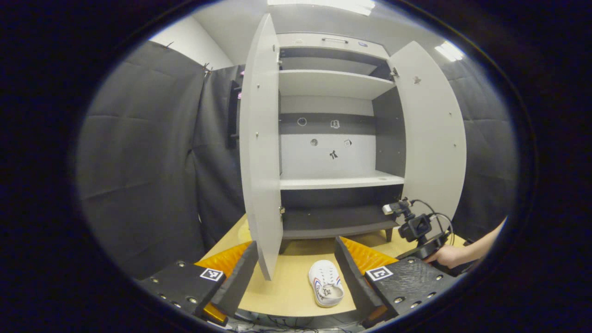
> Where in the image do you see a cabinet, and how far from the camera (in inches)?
(335, 182), 18.3 inches
